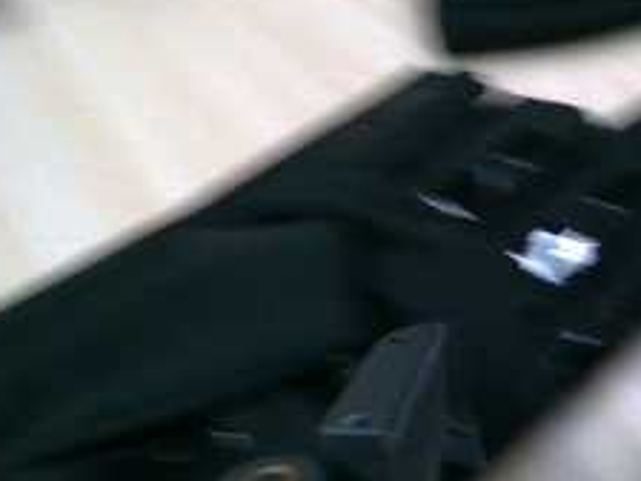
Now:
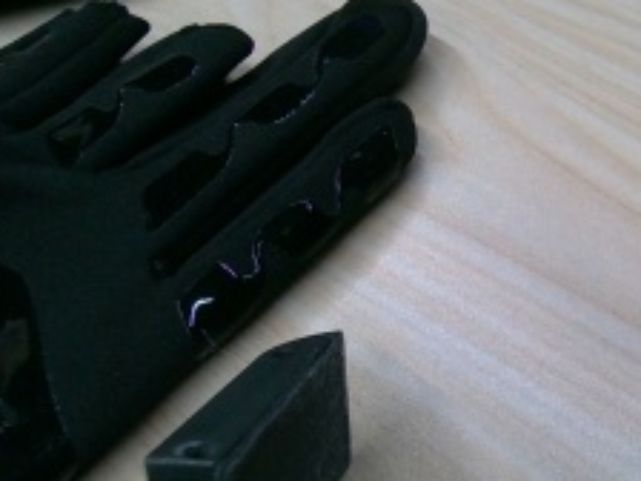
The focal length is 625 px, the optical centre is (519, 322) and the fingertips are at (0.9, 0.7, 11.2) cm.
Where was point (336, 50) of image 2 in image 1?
out of view
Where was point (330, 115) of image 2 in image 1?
out of view
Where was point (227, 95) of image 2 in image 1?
[572, 173]
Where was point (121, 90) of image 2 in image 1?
[481, 151]
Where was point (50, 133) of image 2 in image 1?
[423, 182]
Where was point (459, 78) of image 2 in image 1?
out of view
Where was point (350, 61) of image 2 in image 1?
out of view
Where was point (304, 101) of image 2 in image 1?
[636, 186]
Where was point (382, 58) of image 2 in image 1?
out of view
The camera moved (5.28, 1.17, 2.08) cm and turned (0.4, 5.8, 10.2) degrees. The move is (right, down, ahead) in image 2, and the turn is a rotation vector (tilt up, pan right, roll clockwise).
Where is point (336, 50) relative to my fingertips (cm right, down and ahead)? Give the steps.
Same point in image 1: out of view, so can't triangulate
Depth by eye: about 13.9 cm
Right of the camera = (x - centre x) * depth / focal length = (336 - 519) * 13.9 / 625 = -4.1 cm
Down from the camera = (y - centre y) * depth / focal length = (50 - 322) * 13.9 / 625 = -6.0 cm
From the fingertips = (right, down, depth) - fingertips = (-4.1, -6.0, 13.9) - (0.9, 0.7, 11.2) = (-5.0, -6.7, 2.7) cm
Between the fingers? no
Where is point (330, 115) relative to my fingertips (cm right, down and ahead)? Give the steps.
Same point in image 1: out of view, so can't triangulate
Depth by eye: about 13.4 cm
Right of the camera = (x - centre x) * depth / focal length = (330 - 519) * 13.4 / 625 = -4.1 cm
Down from the camera = (y - centre y) * depth / focal length = (115 - 322) * 13.4 / 625 = -4.4 cm
From the fingertips = (right, down, depth) - fingertips = (-4.1, -4.4, 13.4) - (0.9, 0.7, 11.2) = (-5.0, -5.1, 2.2) cm
Between the fingers? no
